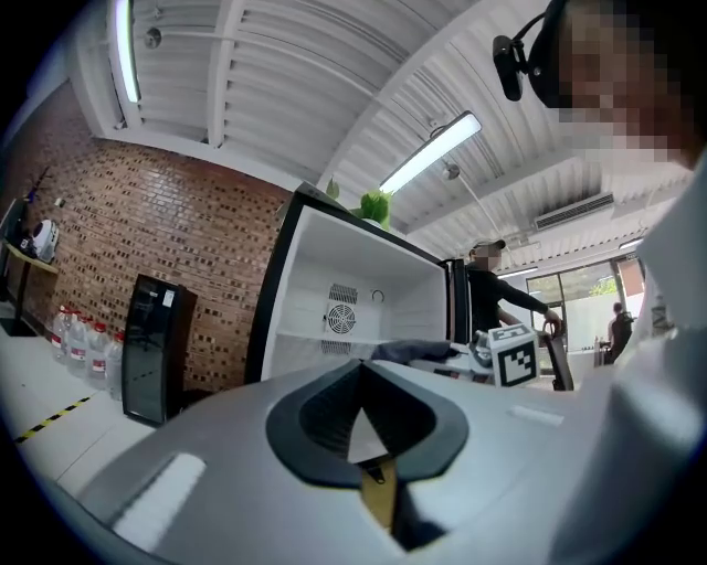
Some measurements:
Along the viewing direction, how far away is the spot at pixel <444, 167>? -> Around 1.37 meters.
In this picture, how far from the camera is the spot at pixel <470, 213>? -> Around 2.28 meters.
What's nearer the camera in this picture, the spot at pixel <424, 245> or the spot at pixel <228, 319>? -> The spot at pixel <228, 319>.
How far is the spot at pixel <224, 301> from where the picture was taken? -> Around 1.32 meters.
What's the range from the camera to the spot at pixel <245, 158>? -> Around 1.59 meters.
